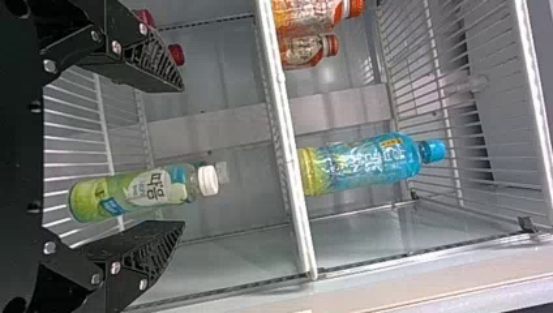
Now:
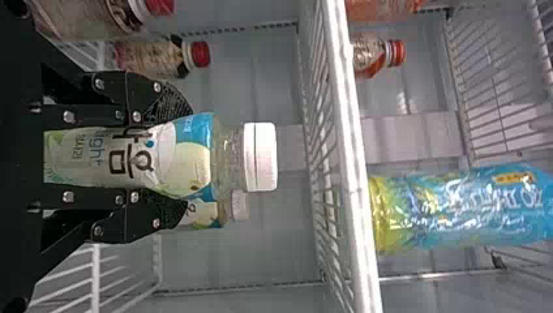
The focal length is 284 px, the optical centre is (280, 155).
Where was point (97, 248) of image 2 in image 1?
[119, 216]
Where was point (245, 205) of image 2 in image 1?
[226, 172]
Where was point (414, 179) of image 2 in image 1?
[333, 148]
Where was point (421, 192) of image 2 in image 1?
[336, 156]
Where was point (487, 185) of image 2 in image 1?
[375, 148]
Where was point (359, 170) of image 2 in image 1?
[291, 149]
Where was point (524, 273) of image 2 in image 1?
[428, 200]
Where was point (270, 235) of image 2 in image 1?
[247, 193]
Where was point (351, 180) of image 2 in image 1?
[287, 155]
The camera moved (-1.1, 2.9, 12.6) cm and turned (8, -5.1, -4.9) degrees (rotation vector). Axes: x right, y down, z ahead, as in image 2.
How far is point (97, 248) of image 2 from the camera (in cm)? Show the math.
Match in image 1: (119, 216)
Lens distortion: small
Corrected for the turn = (119, 216) rotated by (-8, 5.1, 4.9) degrees = (140, 242)
Disparity in x = 140 - 97 = 43 px
Pixels from centre = 140 - 280 = -140 px
Depth = (focal length * move right - pixels from centre * move ahead) / disparity = (284 * (-1.1) - (-140) * 12.6) / 43 = (-312.4 - (-1764)) / 43 = 1451.6 / 43 = 33.8 cm
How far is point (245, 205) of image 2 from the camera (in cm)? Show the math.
Match in image 1: (226, 172)
Lens distortion: small
Corrected for the turn = (226, 172) rotated by (-8, 5.1, 4.9) degrees = (248, 208)
Disparity in x = 248 - 245 = 3 px, too small to triangulate
Depth ≈ 36.2 cm
